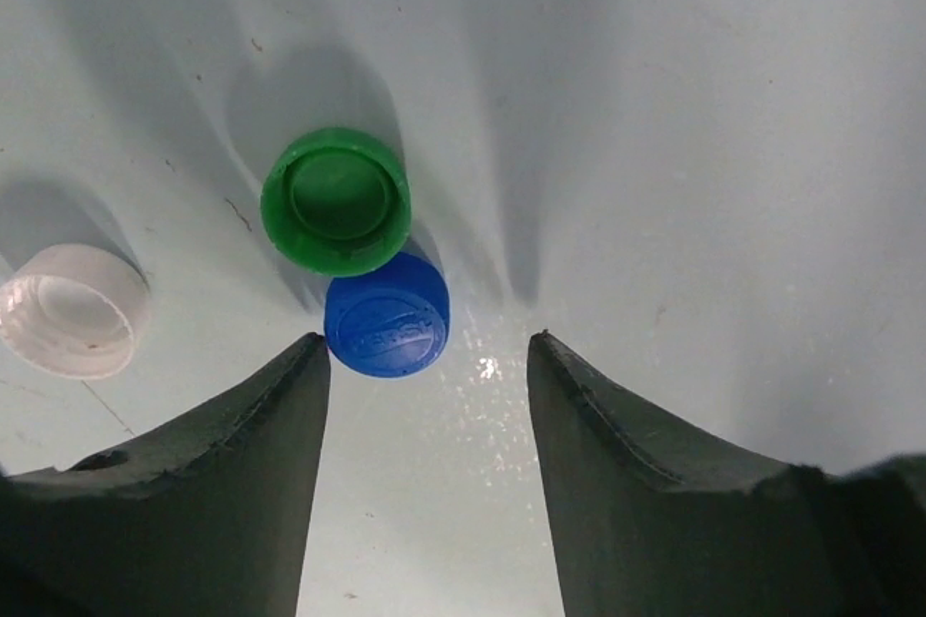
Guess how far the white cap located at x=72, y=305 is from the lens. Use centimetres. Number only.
14.7
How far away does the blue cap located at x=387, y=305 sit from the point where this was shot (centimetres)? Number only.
13.7
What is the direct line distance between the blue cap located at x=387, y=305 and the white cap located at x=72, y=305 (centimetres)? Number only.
7.7
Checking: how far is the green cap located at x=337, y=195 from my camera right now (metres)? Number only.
0.133
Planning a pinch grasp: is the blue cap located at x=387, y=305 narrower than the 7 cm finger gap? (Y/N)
Y
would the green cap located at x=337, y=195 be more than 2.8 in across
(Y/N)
N
